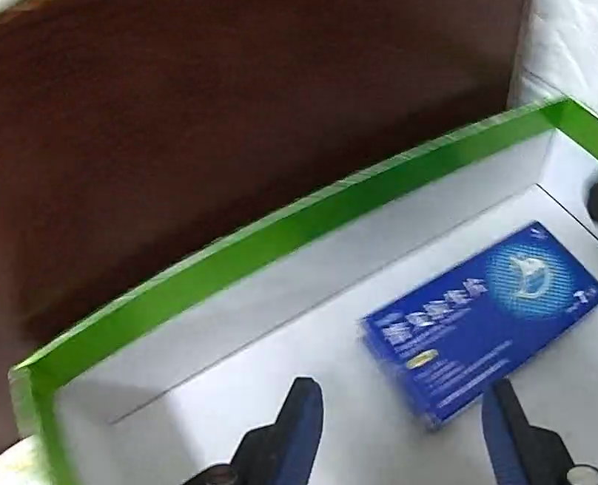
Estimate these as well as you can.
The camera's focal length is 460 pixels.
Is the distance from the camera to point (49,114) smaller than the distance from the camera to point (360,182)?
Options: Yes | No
Yes
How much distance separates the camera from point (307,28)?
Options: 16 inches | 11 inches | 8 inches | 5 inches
5 inches
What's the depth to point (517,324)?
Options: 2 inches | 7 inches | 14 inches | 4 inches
7 inches
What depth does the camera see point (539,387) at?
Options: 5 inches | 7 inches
7 inches
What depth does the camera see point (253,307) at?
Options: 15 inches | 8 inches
8 inches
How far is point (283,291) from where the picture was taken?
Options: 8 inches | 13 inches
8 inches
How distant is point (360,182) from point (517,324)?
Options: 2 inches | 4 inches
4 inches
